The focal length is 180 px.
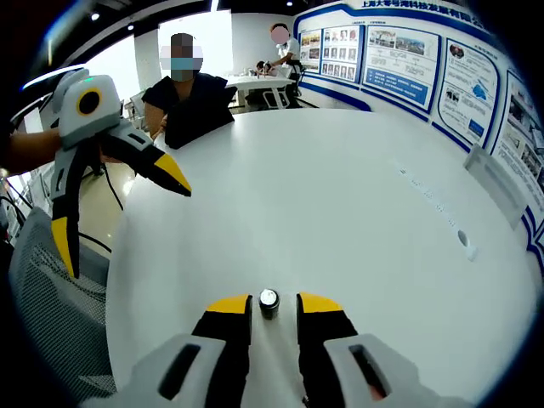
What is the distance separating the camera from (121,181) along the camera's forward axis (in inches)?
65.57

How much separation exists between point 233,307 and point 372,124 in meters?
0.74

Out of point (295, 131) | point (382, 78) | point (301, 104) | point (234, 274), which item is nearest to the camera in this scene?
point (234, 274)

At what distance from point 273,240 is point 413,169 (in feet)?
1.34

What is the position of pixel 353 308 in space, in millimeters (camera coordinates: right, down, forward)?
(81, 102, 155)

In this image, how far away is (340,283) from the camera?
17.6cm

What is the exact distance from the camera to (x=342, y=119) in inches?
22.33

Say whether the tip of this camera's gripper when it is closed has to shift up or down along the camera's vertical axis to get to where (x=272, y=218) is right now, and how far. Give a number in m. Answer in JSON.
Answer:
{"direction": "up", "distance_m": 0.051}

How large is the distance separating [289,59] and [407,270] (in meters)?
2.54

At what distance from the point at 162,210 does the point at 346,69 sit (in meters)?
3.21

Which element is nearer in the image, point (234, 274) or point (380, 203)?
point (234, 274)

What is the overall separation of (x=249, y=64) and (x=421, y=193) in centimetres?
438.8

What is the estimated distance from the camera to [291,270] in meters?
0.19

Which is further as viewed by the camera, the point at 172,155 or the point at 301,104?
the point at 301,104

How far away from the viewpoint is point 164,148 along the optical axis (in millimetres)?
413

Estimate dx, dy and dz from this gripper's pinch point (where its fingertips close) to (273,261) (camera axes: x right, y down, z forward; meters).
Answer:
(-0.006, -0.005, 0.070)

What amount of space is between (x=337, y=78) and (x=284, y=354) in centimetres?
345.0

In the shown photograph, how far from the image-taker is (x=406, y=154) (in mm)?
413

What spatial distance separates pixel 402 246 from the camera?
0.670 ft

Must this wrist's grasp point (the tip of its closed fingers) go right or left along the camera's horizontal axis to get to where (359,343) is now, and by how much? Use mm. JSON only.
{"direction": "right", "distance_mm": 29}

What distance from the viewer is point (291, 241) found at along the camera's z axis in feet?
0.70

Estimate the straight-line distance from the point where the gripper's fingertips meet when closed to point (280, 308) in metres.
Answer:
0.05

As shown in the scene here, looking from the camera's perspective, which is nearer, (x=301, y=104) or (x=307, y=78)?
(x=307, y=78)

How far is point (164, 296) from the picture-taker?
0.16 metres

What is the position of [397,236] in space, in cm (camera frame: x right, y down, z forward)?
(17.8, 3.8, 21.5)

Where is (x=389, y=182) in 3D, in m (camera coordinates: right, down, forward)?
(0.230, -0.057, 0.305)

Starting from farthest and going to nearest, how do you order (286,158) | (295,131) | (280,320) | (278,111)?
(278,111) → (295,131) → (286,158) → (280,320)
